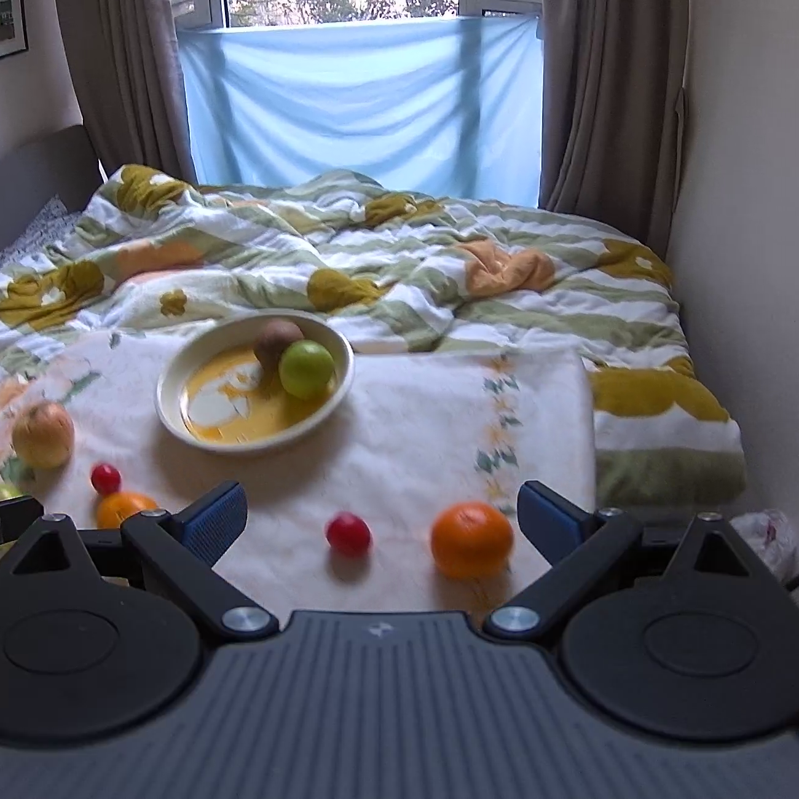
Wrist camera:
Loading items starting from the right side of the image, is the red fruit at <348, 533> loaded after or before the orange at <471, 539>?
after
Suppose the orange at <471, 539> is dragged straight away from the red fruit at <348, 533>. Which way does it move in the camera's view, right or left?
right
